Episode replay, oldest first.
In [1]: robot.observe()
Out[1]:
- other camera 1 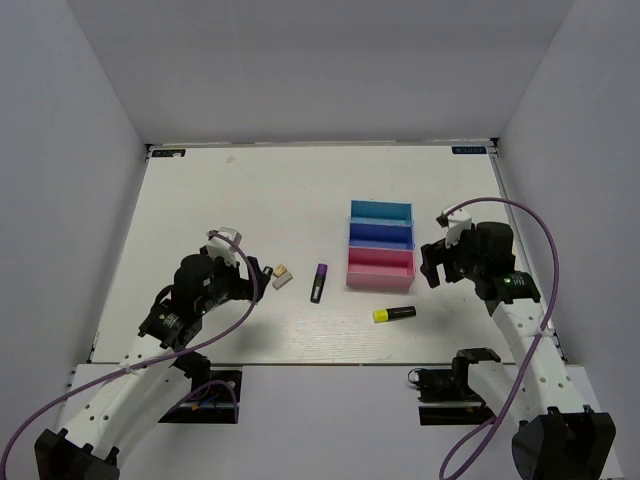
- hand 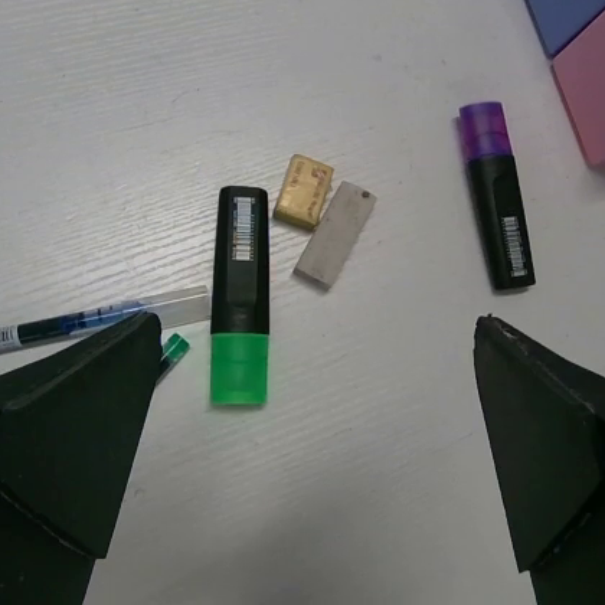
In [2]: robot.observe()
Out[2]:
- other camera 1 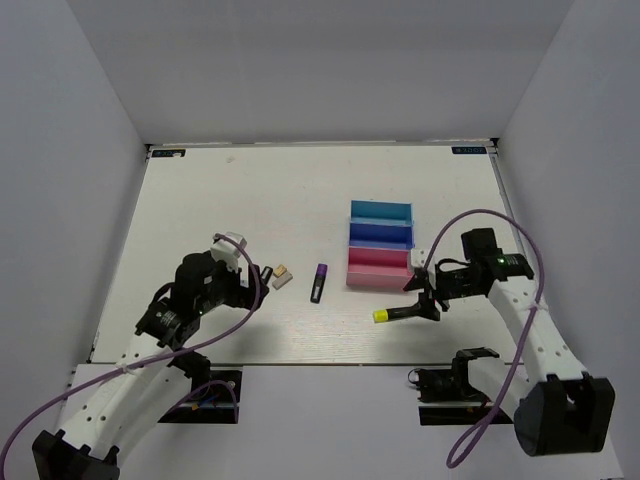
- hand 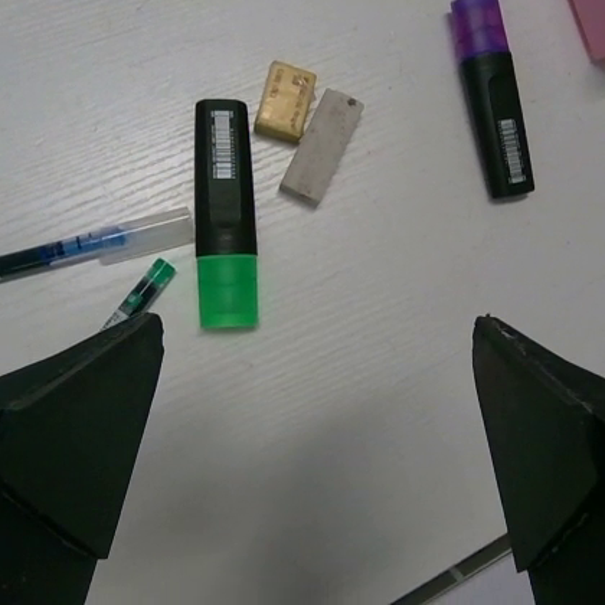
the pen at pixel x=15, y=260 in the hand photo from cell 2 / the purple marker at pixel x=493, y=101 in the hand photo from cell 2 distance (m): 0.236
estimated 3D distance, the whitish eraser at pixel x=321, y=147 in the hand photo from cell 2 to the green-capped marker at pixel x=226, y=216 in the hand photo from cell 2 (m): 0.056
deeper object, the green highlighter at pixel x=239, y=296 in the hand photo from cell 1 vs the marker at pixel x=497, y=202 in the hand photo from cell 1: marker
